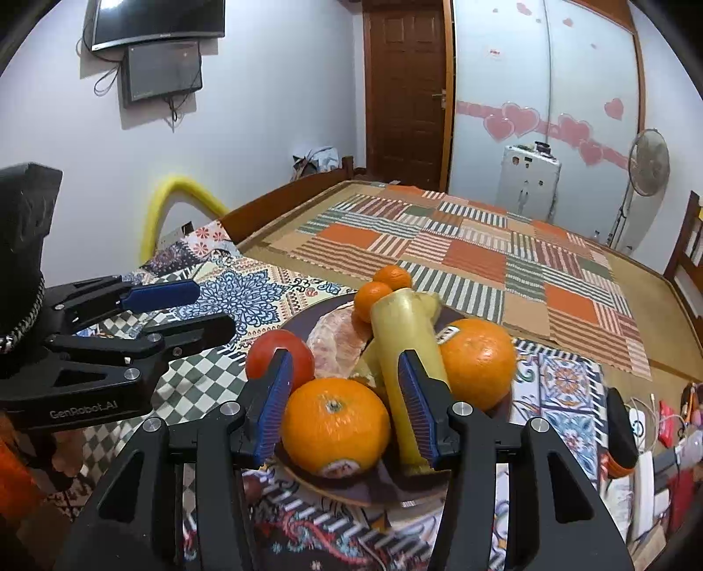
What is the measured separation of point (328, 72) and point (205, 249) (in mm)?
2069

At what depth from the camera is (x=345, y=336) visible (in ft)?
0.700

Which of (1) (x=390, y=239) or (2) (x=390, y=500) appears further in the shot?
(1) (x=390, y=239)

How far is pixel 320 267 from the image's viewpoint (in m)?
0.689

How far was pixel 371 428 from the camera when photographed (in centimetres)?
12.6

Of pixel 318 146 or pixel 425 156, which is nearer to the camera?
pixel 318 146

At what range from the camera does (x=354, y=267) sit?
68.3 cm

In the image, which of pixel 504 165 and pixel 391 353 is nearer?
pixel 391 353

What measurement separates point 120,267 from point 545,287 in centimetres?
160.1

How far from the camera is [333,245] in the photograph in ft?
2.543

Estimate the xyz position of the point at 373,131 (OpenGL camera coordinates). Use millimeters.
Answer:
(305, 1632, -2412)

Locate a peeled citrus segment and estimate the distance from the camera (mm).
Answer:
(335,340), 208 mm

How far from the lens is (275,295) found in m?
0.309

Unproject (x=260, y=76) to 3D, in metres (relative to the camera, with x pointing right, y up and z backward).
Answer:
(-0.511, 1.328, -1.226)

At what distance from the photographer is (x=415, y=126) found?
7.142ft

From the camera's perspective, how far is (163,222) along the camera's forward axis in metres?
1.073

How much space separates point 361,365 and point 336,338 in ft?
0.125

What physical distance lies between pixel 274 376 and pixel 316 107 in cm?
227.9
